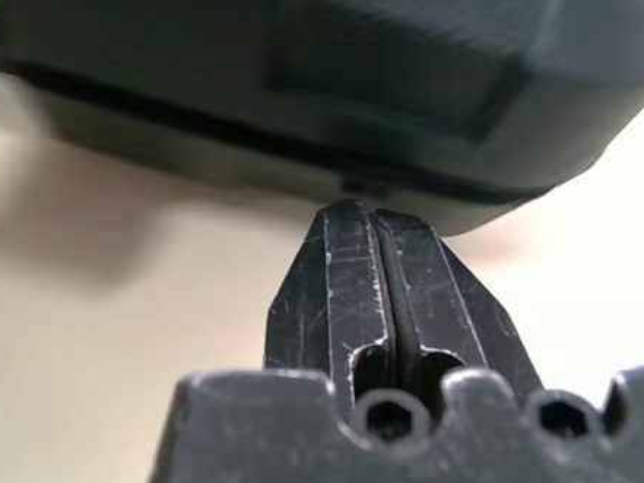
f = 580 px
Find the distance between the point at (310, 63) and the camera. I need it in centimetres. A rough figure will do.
8 cm.
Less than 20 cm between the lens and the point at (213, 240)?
Yes.
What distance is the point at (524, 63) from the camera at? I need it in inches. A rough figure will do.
3 in.
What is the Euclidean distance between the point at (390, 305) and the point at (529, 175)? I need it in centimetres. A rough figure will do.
4 cm.
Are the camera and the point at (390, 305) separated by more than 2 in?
Yes.
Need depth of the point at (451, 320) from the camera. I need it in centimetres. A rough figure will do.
7 cm.
